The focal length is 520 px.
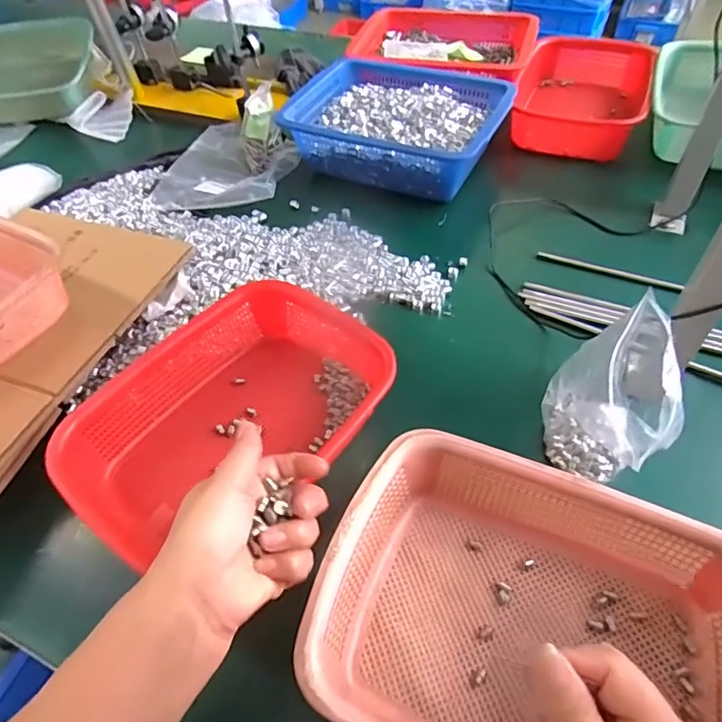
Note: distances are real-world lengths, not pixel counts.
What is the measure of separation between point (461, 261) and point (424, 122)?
0.817 feet

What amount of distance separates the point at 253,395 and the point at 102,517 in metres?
0.18

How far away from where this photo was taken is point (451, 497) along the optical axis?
465 millimetres

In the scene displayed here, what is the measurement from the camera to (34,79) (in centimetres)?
110.8

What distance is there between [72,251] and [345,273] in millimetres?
354

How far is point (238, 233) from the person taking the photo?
73.0 cm

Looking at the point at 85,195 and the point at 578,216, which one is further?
the point at 85,195

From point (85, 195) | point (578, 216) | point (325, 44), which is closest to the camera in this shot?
point (578, 216)

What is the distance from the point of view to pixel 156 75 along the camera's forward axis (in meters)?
1.04

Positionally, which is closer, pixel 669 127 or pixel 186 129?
pixel 669 127

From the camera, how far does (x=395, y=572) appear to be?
0.43 m

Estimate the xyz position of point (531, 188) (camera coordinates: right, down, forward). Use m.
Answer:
(0.266, -0.269, 0.818)

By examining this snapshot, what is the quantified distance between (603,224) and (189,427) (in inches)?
24.05

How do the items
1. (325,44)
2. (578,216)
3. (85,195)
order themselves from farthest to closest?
(325,44)
(85,195)
(578,216)

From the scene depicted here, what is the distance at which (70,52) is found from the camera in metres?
1.12

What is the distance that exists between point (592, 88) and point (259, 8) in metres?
1.05

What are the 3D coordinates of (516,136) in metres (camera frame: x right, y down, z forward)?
(0.259, -0.375, 0.877)

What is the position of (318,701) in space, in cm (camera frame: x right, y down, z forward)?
(-2.6, 20.6, 31.8)

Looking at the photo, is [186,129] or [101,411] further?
[186,129]

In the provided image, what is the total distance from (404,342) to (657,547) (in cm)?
32.5

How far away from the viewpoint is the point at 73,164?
0.95 metres

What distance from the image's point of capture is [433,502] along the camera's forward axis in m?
0.47

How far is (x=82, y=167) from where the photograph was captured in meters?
0.94
